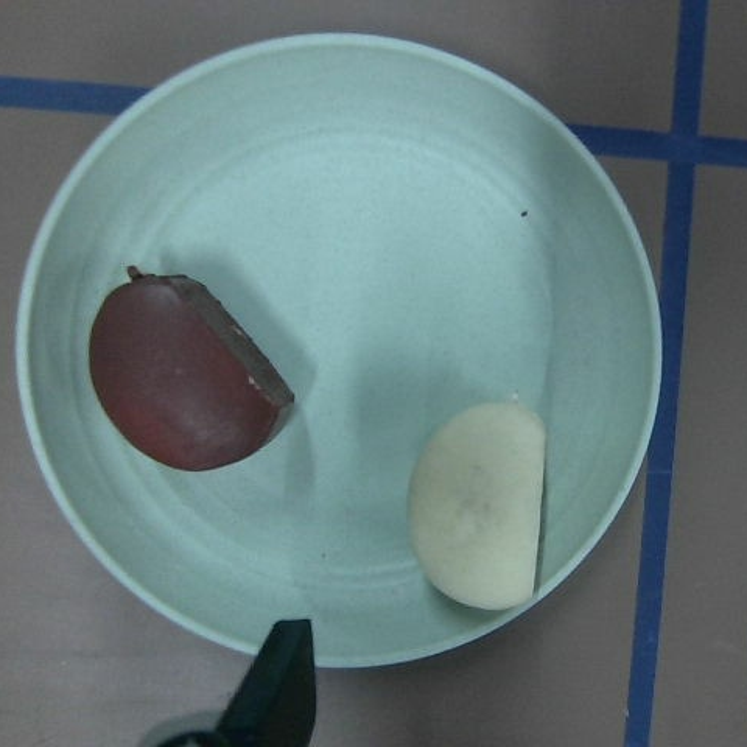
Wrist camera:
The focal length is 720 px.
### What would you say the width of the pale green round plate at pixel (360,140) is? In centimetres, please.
20 centimetres

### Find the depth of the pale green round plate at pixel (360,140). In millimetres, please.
240 millimetres

